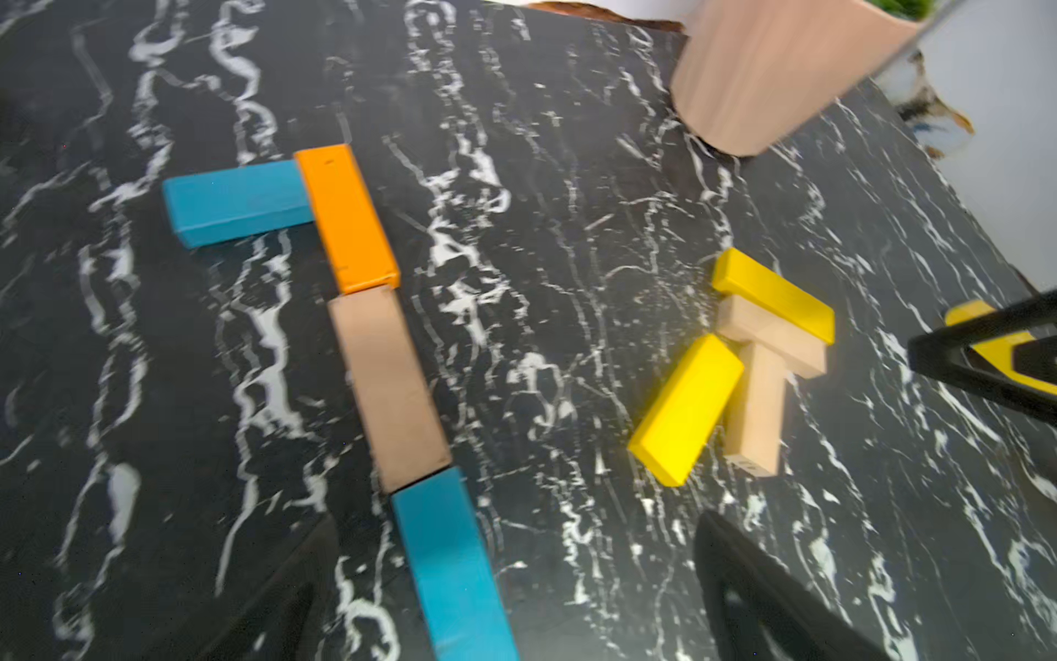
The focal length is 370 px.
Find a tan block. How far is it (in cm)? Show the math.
Location: (394, 402)
Edge pixels: (360, 291), (419, 478)
Span in the image = √((419 − 360)² + (478 − 291)²) = 196 px
Actual span ≈ 8.9 cm
Depth = focal length × actual span ÷ span in the image = 370 × 8.9 ÷ 196 = 16.8 cm
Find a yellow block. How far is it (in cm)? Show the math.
Location: (673, 432)
Edge pixels: (660, 393), (714, 424)
Span in the image = √((714 − 660)² + (424 − 393)²) = 62 px
Actual span ≈ 3.5 cm
Depth = focal length × actual span ÷ span in the image = 370 × 3.5 ÷ 62 = 20.9 cm
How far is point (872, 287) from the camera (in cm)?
32.4
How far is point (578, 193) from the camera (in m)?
0.272
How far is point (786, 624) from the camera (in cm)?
6.7
